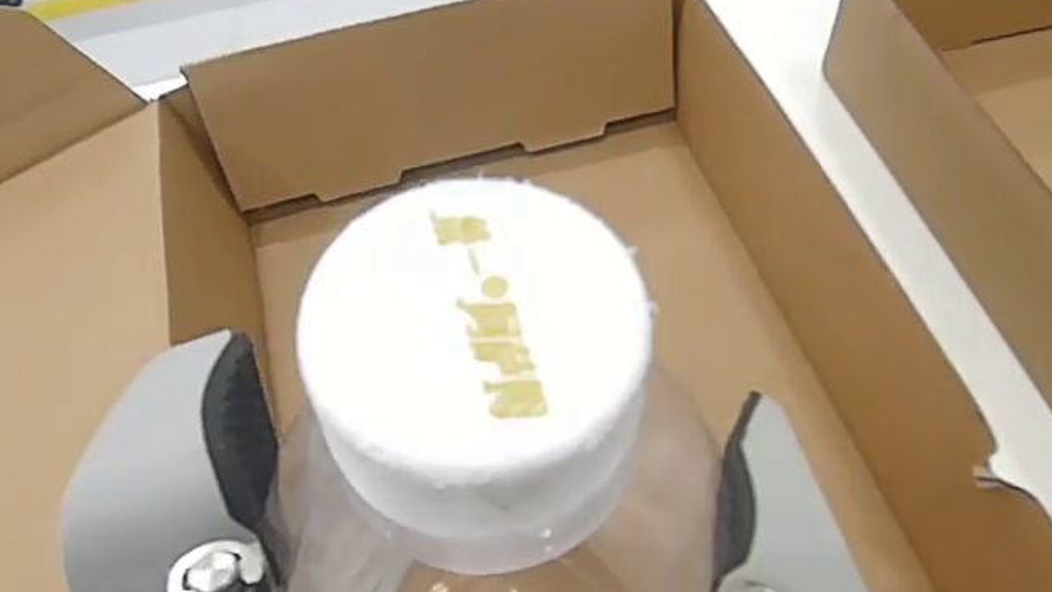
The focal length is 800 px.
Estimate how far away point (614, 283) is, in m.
0.090
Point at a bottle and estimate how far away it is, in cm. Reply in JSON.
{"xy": [494, 482], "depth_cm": 8.1}
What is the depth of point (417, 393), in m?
0.083
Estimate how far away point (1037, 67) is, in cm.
37.3
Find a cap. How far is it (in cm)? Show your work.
Location: (480, 323)
Edge pixels: (298, 357), (642, 391)
Span in the image = √((642 - 298)² + (391 - 357)²) = 346 px
Actual span ≈ 3.6 cm
Distance from the camera = focal length × actual span / span in the image = 800 × 3.6 / 346 = 8.3 cm
